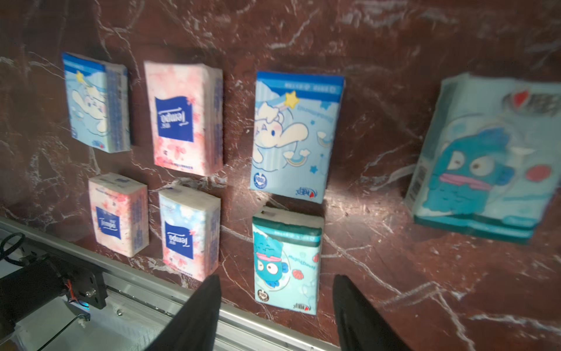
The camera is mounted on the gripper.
[request] Imagine looking back at the camera from the far side of the scene. Would the pink tissue pack @ (185, 88) be on your left or right compared to the teal pack @ (488, 171)?
[reply] right
[request] If the teal pack @ (488, 171) and the pink tissue pack @ (185, 88) are sorted by x with reverse=True, which ends up last, the pink tissue pack @ (185, 88) or the teal pack @ (488, 171)?
[reply] the pink tissue pack
[request] Rotating the image by a full turn, which half holds the box @ (96, 79), left or right?
[reply] left
[request] Would the NumPy slice img[:, :img.shape[1] // 2] include the box @ (96, 79)?
[reply] yes
